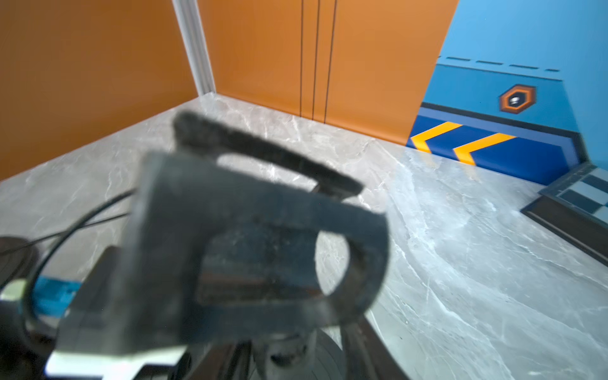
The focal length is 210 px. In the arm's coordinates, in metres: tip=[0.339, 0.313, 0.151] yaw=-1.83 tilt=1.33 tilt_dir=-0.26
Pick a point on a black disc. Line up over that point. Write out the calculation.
Black disc: pixel (330, 366)
Spot straight below the gripper: (298, 379)
Error right in the picture ≈ 0.026 m
Error up in the picture ≈ 0.006 m
Picture right, in the arm's axes = (cos(yaw), sin(yaw)) = (cos(-1.83), sin(-1.83)) = (-0.256, -0.967)
Picture up, in the arm's axes = (-sin(yaw), cos(yaw)) = (0.967, -0.256)
Move = error right × picture right + error up × picture up = 0.026 × (-0.256, -0.967) + 0.006 × (0.967, -0.256) = (-0.001, -0.027) m
Target = tip + move = (0.339, 0.313) + (-0.001, -0.027) = (0.338, 0.286) m
Length of the move = √((-0.001)² + (-0.027)²) = 0.027 m
Lined up to begin with (within 0.02 m)? 0.027 ≥ 0.02, so no
